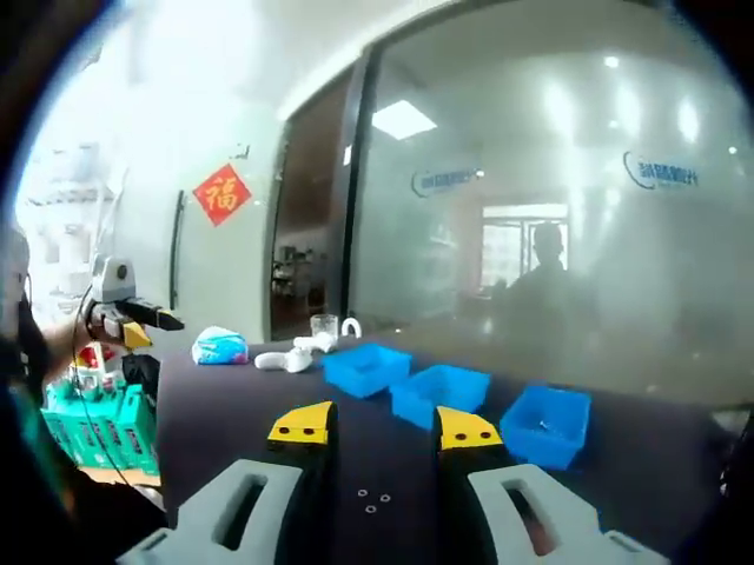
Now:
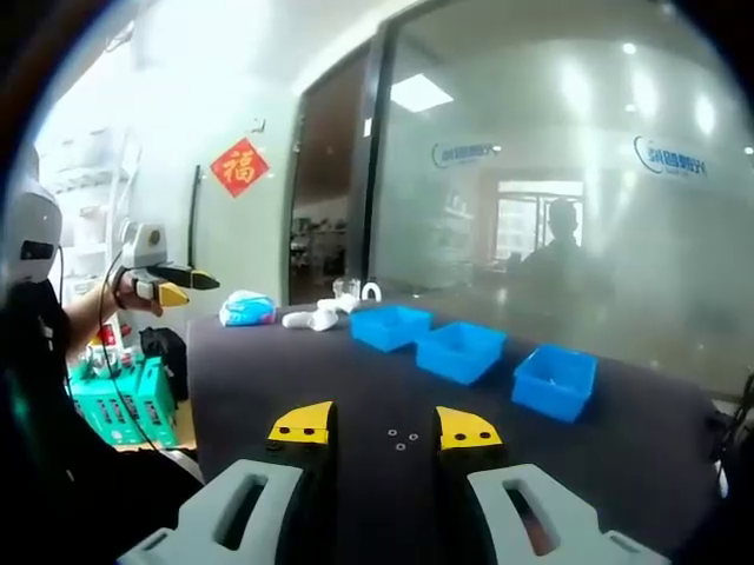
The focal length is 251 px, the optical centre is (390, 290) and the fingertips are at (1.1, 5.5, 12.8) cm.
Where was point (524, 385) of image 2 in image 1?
[513, 435]
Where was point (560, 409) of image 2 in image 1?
[551, 459]
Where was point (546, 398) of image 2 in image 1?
[535, 448]
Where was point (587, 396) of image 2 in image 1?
[581, 445]
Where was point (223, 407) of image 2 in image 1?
[188, 456]
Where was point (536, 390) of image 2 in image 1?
[525, 440]
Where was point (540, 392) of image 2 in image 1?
[529, 442]
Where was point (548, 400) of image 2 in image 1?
[538, 451]
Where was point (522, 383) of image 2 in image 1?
[509, 435]
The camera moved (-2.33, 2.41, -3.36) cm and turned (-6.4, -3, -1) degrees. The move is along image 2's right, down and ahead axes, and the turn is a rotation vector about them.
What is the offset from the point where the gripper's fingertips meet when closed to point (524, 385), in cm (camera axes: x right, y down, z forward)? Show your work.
Match in image 1: (513, 435)
Lens distortion: too large to triangulate
Depth by eye ≈ 29.6 cm
Right of the camera ≈ 18.7 cm
Down from the camera ≈ 13.3 cm
Offset = (right, down, depth) - fingertips = (18.7, 13.3, 29.6) - (1.1, 5.5, 12.8) = (17.6, 7.8, 16.8) cm
Between the fingers? no
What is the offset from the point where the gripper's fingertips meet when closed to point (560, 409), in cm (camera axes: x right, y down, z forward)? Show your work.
Match in image 1: (551, 459)
Lens distortion: too large to triangulate
Depth by eye ≈ 25.1 cm
Right of the camera ≈ 22.7 cm
Down from the camera ≈ 15.9 cm
Offset = (right, down, depth) - fingertips = (22.7, 15.9, 25.1) - (1.1, 5.5, 12.8) = (21.6, 10.4, 12.3) cm
Between the fingers? no
